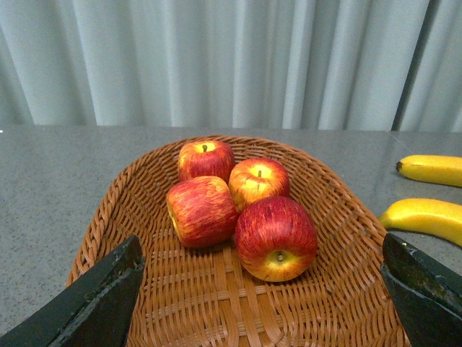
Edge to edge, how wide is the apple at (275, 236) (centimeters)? roughly 6.5 centimeters
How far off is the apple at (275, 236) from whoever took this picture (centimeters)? roughly 22.1 centimeters
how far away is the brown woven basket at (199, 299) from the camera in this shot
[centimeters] roughly 24.0 centimeters
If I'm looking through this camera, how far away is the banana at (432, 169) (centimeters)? roughly 41.7 centimeters
